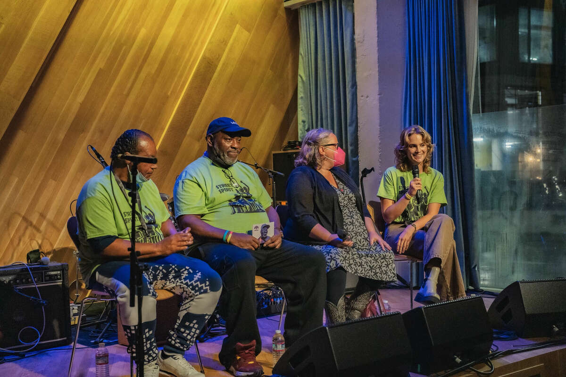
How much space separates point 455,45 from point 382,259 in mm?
2558

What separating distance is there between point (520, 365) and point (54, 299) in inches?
107

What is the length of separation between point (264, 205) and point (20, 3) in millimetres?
2258

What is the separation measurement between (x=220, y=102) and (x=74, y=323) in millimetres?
2430

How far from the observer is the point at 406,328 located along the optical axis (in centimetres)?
263

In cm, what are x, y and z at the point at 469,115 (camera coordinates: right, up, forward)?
(168, 66, 487)

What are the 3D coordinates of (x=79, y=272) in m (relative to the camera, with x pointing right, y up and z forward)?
(-1.64, -0.68, 4.34)

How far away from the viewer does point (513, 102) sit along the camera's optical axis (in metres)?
4.78

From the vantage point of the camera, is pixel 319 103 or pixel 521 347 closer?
pixel 521 347

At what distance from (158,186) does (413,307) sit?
2.47 m

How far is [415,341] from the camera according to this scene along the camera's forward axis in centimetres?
257

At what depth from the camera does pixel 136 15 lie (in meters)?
4.52

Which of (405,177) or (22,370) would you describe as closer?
(22,370)

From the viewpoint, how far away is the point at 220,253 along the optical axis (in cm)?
281

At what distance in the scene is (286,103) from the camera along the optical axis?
5949 mm

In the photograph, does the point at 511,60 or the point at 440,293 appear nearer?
the point at 440,293

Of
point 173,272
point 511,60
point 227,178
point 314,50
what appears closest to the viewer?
point 173,272

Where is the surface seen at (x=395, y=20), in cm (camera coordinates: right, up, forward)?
(106, 159, 510)

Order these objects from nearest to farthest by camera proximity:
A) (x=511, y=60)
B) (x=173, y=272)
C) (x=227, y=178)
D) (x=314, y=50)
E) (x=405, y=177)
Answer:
(x=173, y=272)
(x=227, y=178)
(x=405, y=177)
(x=511, y=60)
(x=314, y=50)

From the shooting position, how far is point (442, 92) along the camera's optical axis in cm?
482

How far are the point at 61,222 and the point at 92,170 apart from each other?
0.49 meters

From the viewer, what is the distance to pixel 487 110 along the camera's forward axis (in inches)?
194

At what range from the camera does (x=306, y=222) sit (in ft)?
10.5
